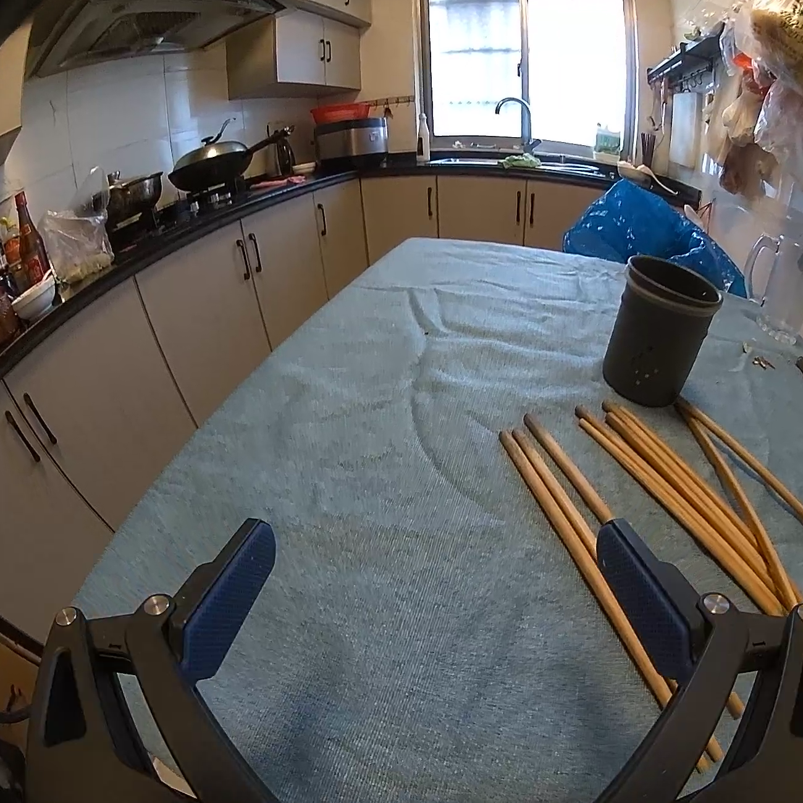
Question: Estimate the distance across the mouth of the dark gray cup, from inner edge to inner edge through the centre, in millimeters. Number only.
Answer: 72

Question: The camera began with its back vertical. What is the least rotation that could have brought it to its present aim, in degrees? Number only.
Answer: 39

